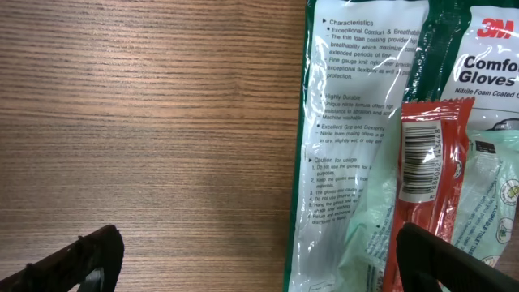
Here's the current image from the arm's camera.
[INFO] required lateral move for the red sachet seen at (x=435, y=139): Right.
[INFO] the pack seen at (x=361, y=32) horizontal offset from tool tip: Right by 5 cm.
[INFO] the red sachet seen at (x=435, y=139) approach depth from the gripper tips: 2 cm.
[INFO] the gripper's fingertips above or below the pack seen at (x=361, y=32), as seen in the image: Below.
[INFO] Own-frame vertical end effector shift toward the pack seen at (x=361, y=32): Up.
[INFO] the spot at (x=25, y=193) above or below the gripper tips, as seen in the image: Above.
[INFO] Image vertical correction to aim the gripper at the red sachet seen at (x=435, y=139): Up.
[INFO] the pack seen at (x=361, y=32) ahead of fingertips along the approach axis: 6 cm.
